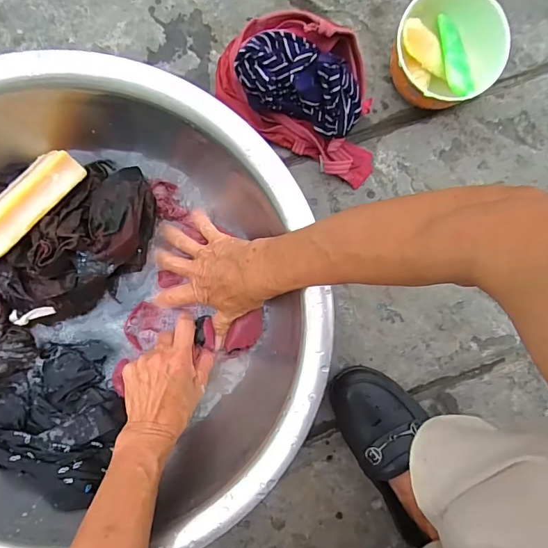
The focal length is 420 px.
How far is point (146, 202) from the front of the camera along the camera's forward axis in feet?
1.302

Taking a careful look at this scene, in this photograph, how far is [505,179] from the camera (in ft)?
1.703

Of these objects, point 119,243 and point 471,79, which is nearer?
point 119,243

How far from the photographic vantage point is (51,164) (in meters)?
0.372

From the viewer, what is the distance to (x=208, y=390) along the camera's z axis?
452mm

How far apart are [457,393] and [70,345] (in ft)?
1.443

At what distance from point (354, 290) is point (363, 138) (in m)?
0.176

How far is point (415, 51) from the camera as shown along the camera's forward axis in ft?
1.486

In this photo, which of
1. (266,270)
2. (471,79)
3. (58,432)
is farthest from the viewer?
(471,79)

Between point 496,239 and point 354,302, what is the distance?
283 millimetres

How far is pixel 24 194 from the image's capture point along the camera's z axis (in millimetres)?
363

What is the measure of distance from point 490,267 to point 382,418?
0.284 metres

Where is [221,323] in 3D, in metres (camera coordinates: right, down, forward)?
(-0.055, 0.052, 0.433)

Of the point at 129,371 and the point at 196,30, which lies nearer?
the point at 129,371

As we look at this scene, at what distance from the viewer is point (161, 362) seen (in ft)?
1.290

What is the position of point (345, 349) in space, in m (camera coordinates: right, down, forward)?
(0.083, 0.089, 0.493)

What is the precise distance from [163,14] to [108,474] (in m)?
0.468

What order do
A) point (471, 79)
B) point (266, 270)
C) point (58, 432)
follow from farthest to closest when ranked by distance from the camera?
point (471, 79) → point (58, 432) → point (266, 270)

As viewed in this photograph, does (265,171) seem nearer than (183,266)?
Yes

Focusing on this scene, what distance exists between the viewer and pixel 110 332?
0.429m

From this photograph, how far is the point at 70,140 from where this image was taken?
1.419 ft

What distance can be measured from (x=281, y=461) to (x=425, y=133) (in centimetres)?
39.6

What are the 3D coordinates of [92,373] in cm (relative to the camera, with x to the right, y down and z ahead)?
(-18.5, 10.2, 42.0)
